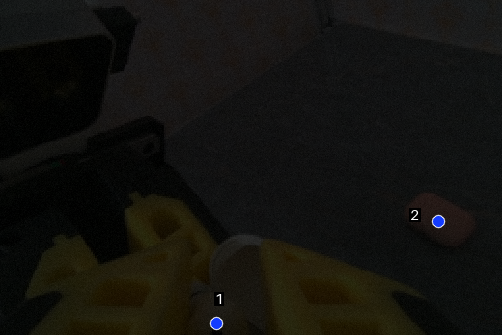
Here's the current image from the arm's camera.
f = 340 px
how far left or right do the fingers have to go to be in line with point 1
Left by 0.2 centimetres.

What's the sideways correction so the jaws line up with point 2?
Right by 21.7 centimetres.

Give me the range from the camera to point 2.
34.6 centimetres.

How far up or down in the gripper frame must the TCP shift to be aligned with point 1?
Down by 0.3 centimetres.

